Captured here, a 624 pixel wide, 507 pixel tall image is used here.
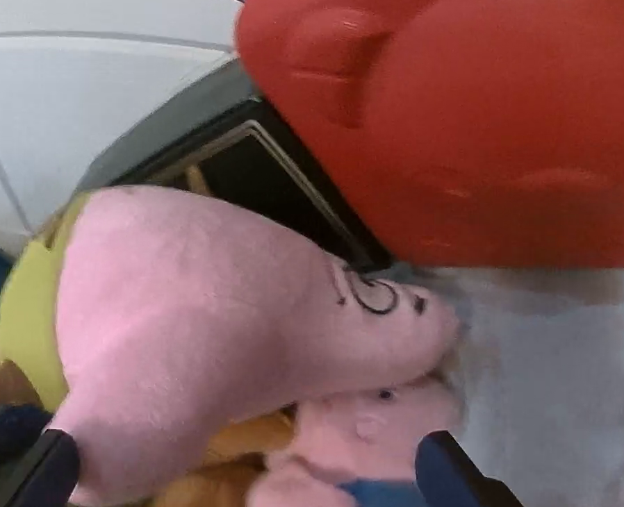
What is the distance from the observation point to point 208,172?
11.93 inches

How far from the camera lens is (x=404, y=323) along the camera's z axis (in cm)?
22.5

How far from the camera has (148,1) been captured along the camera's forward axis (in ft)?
1.123

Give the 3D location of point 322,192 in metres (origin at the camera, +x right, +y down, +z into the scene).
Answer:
(0.008, -0.044, 0.305)

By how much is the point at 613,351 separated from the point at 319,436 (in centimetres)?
18.6

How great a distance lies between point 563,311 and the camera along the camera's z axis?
0.243 metres

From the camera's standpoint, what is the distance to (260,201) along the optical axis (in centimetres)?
31.7

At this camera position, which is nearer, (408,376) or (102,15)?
(408,376)

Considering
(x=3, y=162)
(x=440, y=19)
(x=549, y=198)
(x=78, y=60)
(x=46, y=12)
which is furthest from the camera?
(x=3, y=162)

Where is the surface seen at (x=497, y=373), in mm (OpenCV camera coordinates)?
(120, 71, 245)

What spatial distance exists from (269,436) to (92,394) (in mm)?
120

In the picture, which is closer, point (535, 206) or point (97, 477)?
point (97, 477)

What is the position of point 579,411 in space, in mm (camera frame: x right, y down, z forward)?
(160, 84, 202)

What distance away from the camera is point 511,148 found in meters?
0.185

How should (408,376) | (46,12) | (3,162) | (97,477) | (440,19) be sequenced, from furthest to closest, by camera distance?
1. (3,162)
2. (46,12)
3. (408,376)
4. (440,19)
5. (97,477)

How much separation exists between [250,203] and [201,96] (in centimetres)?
10.3

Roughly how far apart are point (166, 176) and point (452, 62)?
226mm

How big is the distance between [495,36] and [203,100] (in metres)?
0.238

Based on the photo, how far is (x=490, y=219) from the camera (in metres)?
0.234

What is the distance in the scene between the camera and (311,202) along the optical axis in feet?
1.023

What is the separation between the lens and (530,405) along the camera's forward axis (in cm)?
22.2

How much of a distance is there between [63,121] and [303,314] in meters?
0.464
